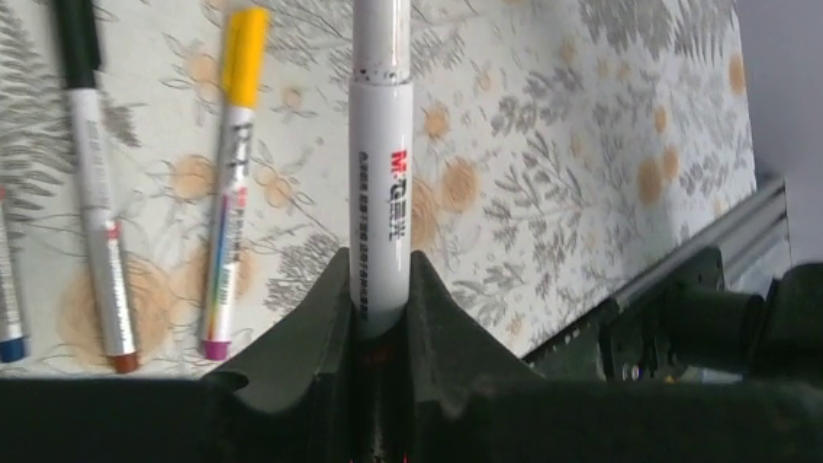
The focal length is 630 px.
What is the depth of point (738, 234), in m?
0.61
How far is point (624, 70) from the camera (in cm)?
47.0
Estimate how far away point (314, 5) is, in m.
0.28
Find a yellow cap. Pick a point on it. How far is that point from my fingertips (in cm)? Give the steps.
Where the fingertips would meet: pixel (380, 263), depth ≈ 14.9 cm
Yellow cap: pixel (250, 22), depth ≈ 25.1 cm
Forward = object depth − fingertip depth = 25.1 − 14.9 = 10.2 cm
Right of the fingertips ≈ -5.4 cm
Down from the fingertips ≈ -8.3 cm
Distance = √(forward² + right² + down²) = √(10.2² + (-5.4)² + (-8.3)²) = 14.2 cm
